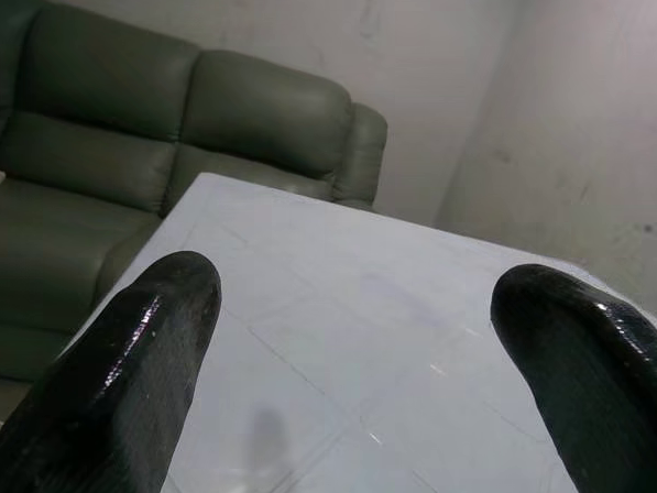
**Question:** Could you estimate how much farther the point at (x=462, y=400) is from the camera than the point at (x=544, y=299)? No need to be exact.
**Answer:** 25 cm

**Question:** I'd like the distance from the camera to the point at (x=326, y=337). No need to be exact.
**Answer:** 36 cm

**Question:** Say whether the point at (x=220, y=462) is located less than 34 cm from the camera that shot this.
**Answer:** yes

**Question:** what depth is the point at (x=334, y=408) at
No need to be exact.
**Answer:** 28 cm

